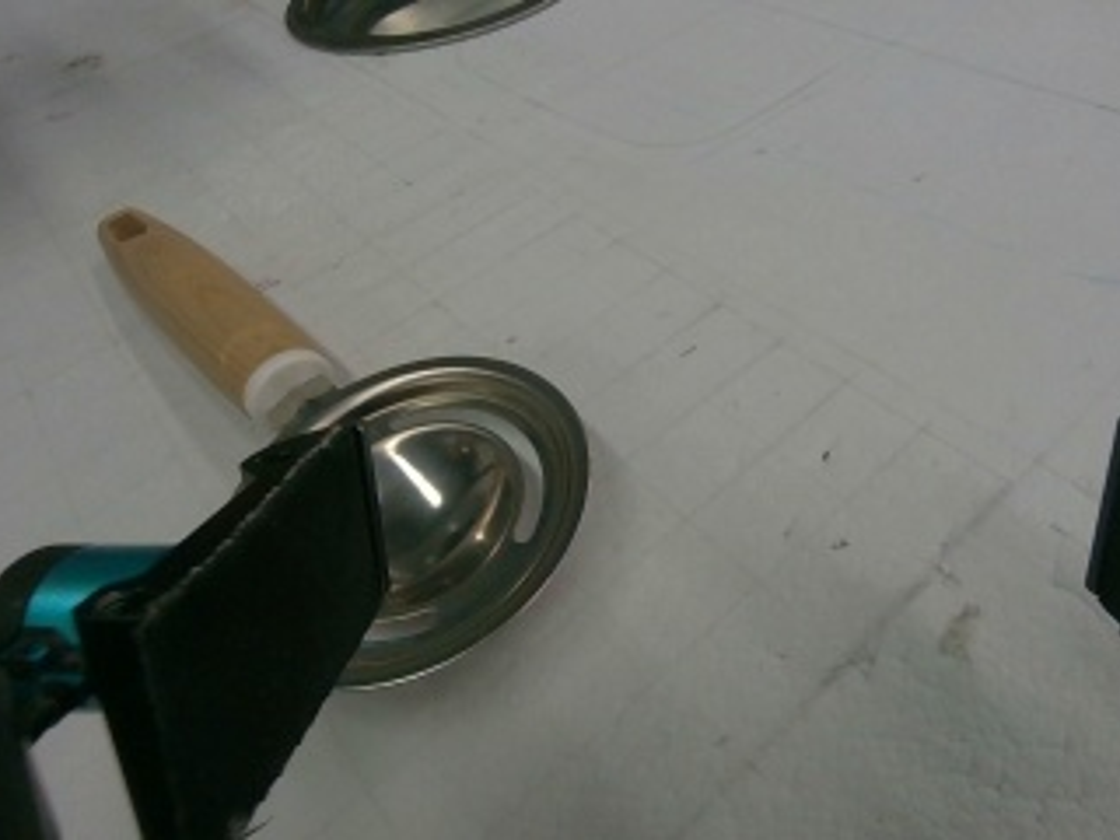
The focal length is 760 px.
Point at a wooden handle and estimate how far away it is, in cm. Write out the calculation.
Position in the image: (229, 327)
Opposite edges: (170, 333), (232, 271)
Size in pixels = √((232 − 170)² + (333 − 271)²) = 88 px
Real size ≈ 2.1 cm
Depth = focal length × real size ÷ size in pixels = 760 × 2.1 ÷ 88 = 18.1 cm
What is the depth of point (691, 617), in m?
0.133
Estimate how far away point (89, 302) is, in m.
0.221
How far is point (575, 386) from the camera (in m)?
0.173
